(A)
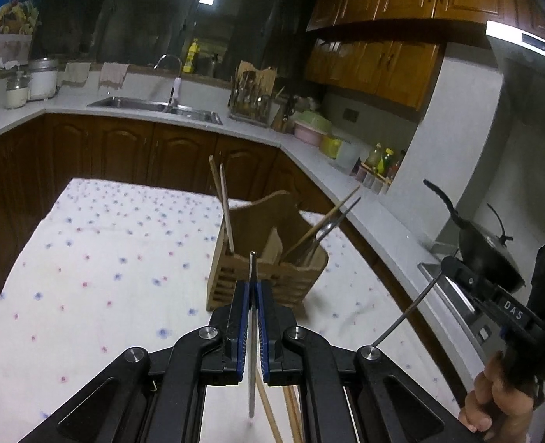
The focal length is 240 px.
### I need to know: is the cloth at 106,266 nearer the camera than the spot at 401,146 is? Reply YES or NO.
YES

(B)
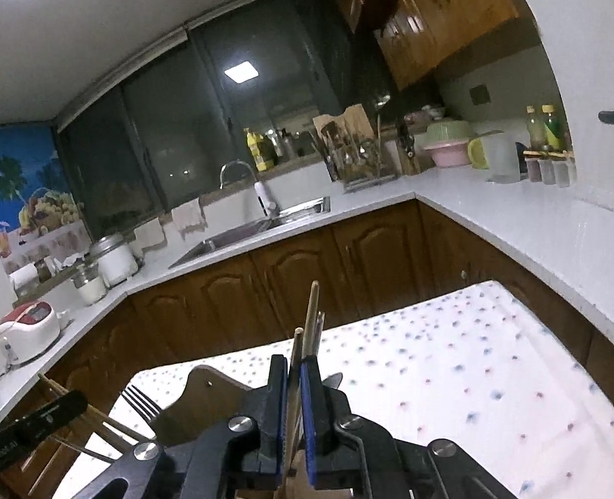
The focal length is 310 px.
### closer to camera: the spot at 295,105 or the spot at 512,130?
The spot at 512,130 is nearer.

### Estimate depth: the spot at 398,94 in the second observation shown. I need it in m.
Somewhere near 1.62 m.

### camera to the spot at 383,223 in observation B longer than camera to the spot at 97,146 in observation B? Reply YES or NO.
NO

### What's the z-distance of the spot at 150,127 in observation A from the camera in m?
Estimated at 1.06 m.

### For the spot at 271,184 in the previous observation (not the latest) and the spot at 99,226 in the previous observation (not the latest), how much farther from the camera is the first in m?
The gap is 1.02 m.

